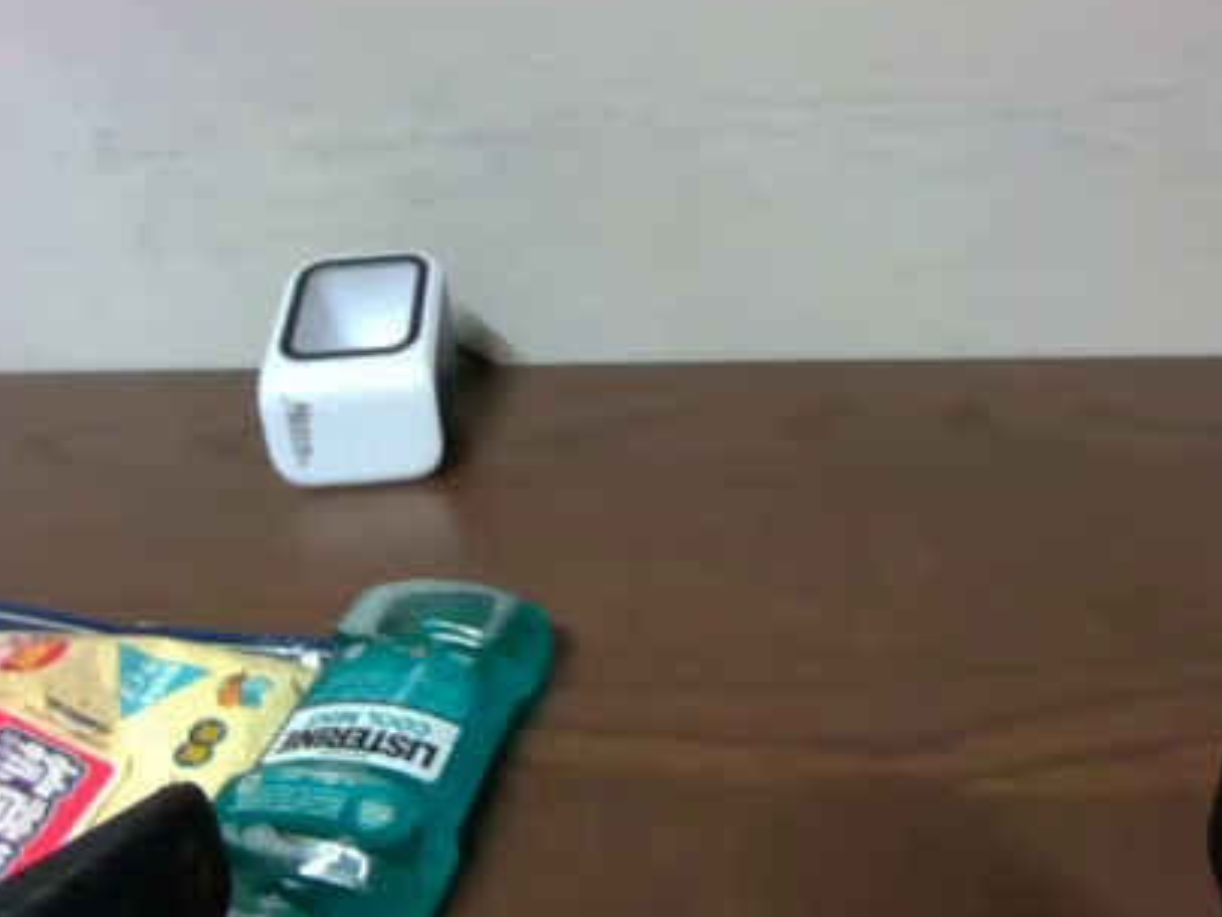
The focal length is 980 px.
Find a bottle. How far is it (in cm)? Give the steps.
Location: (342, 818)
Endpoints: (253, 769), (456, 862)
Apparent size = √((456 − 253)² + (862 − 769)²) = 223 px
Physical size ≈ 6.3 cm
Depth = focal length × physical size / apparent size = 980 × 6.3 / 223 = 27.7 cm
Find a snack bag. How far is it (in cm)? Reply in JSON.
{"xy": [85, 722], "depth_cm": 30.0}
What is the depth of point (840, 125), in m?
0.53
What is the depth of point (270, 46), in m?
0.54
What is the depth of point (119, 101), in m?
0.56
